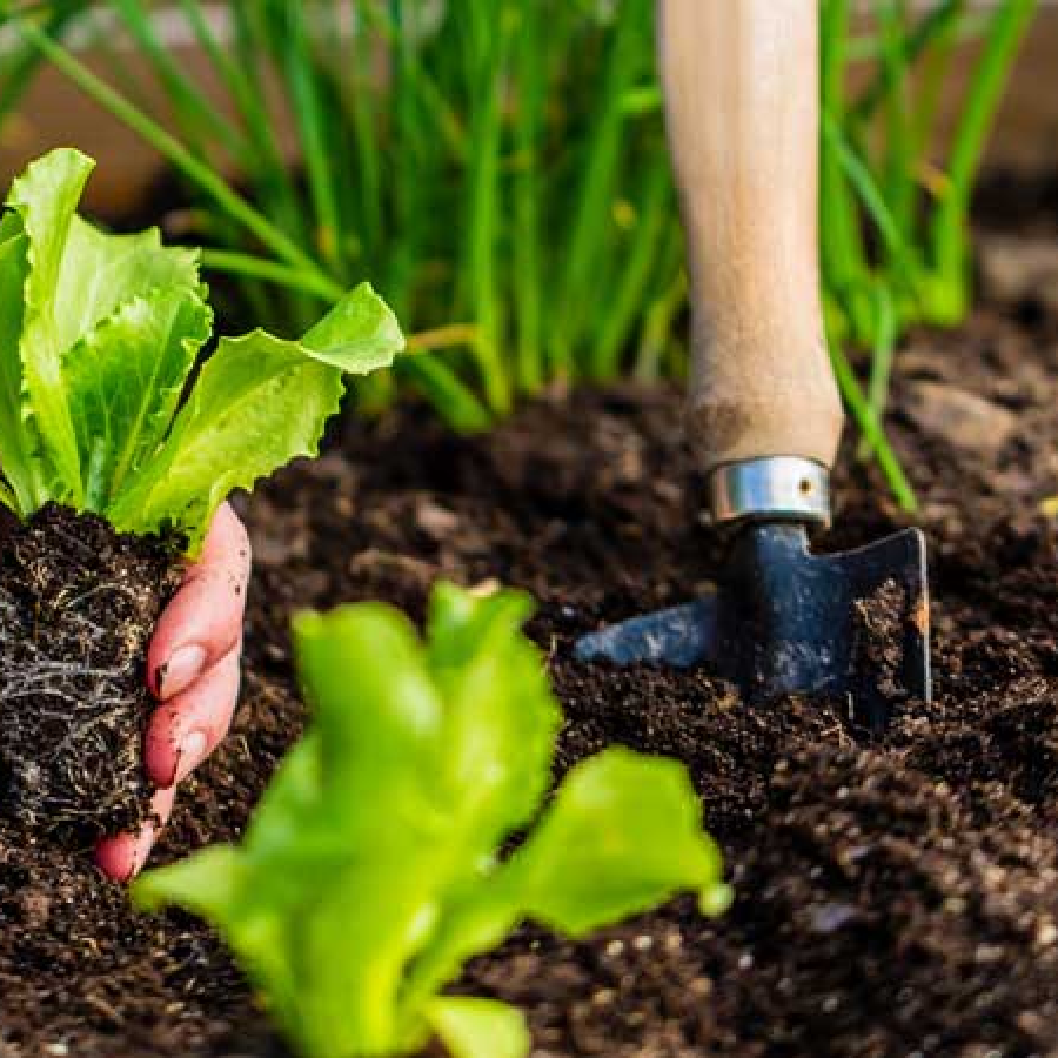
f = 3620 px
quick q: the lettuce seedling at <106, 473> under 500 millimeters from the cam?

no

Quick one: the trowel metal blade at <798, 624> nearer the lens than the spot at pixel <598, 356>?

yes

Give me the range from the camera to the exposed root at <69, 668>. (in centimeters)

approx. 75.9 centimeters

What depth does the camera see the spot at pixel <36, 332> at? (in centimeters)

approx. 73.2 centimeters

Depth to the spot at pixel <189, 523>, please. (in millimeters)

approx. 766 millimeters

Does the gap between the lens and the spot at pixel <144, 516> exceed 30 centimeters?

yes

